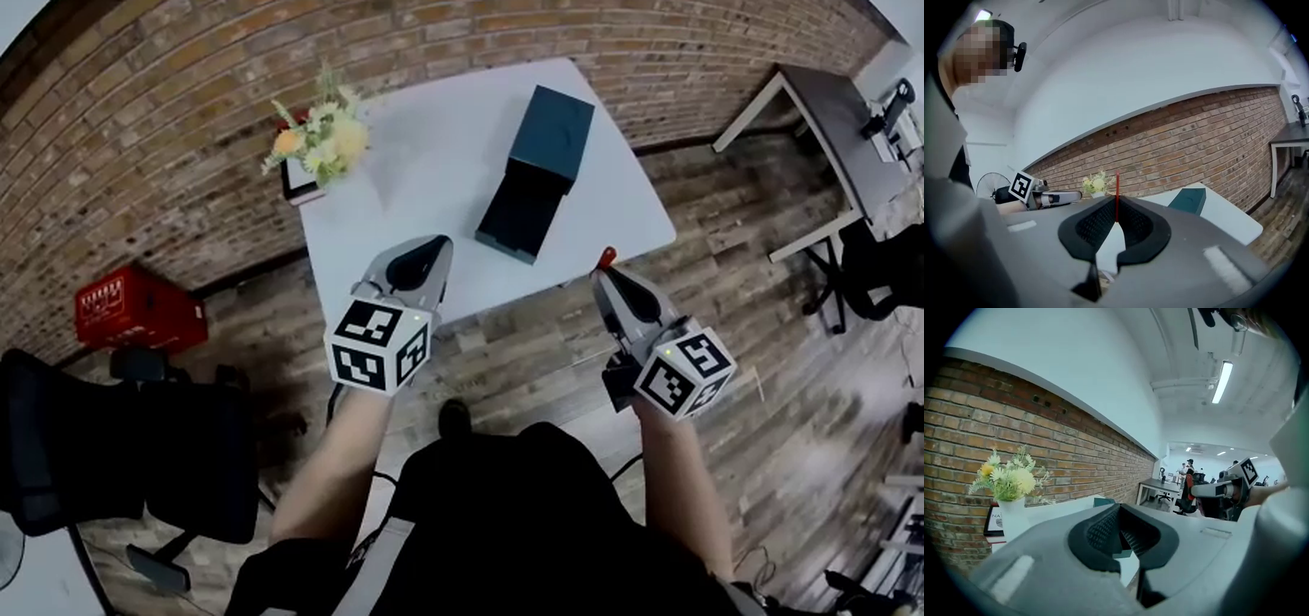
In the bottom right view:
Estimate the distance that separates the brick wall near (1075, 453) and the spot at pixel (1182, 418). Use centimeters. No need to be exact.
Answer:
about 358cm
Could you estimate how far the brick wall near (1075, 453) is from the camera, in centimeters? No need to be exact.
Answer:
about 64cm
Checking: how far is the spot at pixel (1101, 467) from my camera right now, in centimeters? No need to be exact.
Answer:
about 90cm
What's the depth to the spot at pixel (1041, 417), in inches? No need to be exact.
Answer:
about 16in
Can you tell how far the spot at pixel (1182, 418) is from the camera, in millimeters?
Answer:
about 2634mm
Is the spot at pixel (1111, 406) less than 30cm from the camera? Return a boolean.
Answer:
false
